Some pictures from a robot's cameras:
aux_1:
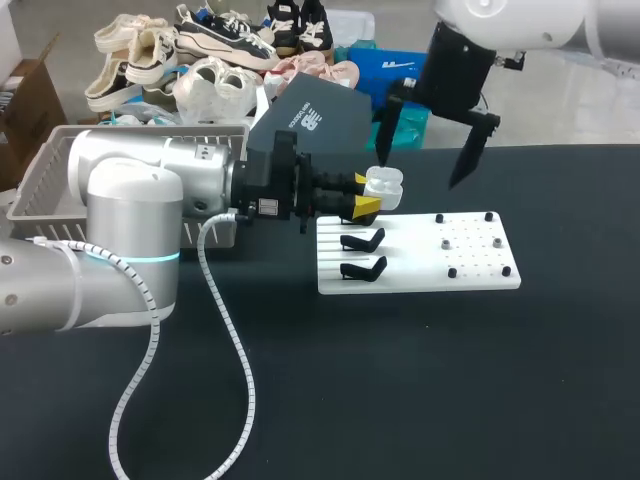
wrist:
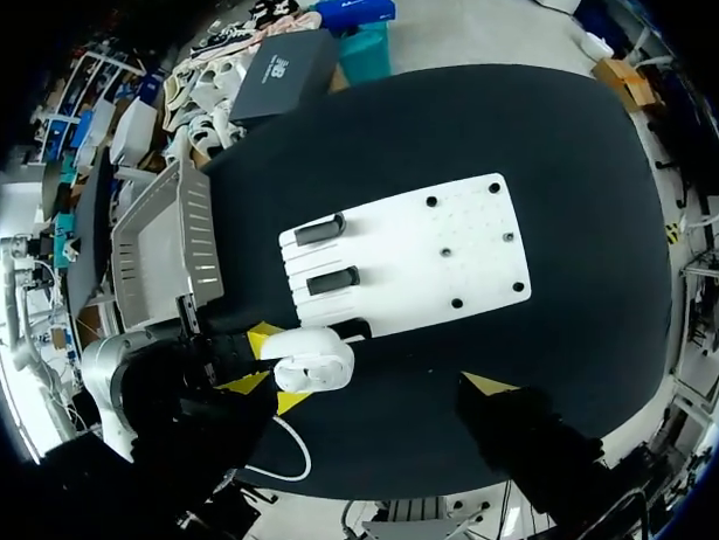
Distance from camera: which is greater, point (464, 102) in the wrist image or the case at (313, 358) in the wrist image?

point (464, 102) in the wrist image

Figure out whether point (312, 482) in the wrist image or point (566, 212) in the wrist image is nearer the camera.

point (566, 212) in the wrist image

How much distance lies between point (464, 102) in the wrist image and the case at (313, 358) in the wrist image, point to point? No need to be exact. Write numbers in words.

thirty-five centimetres

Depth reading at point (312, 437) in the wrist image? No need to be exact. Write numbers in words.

thirty-four centimetres

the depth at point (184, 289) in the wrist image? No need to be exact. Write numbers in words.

thirty-nine centimetres

